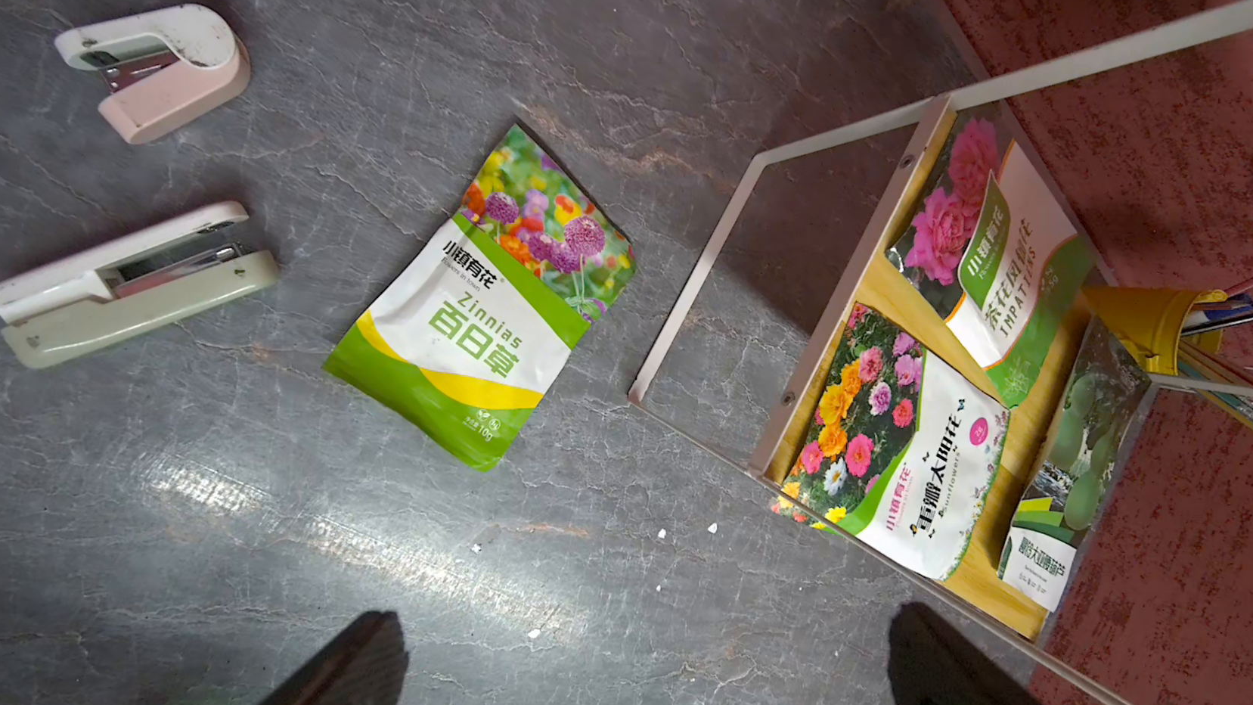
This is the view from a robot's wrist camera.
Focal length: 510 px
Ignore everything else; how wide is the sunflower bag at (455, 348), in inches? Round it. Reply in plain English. A grasp on the sunflower bag at (455, 348) requires a jaw opening of about 4 in.
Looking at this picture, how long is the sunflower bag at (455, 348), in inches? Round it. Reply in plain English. Lengthwise, the sunflower bag at (455, 348) comes in at around 7 in.
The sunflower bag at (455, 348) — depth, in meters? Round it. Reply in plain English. The sunflower bag at (455, 348) has a depth from the camera of 0.32 m.
